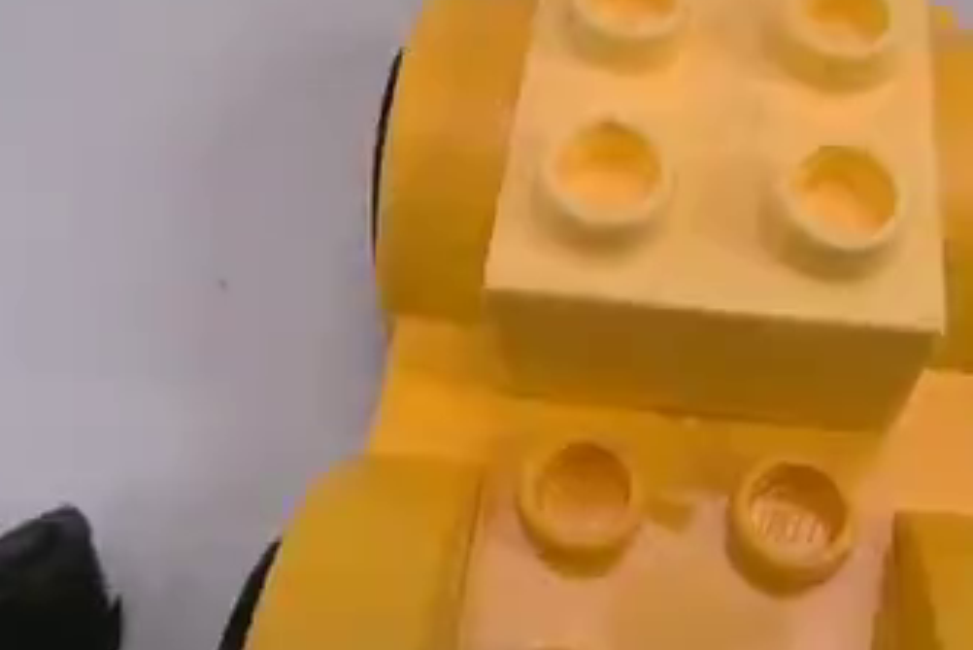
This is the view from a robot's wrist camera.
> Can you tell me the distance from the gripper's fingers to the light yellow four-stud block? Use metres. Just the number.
0.036
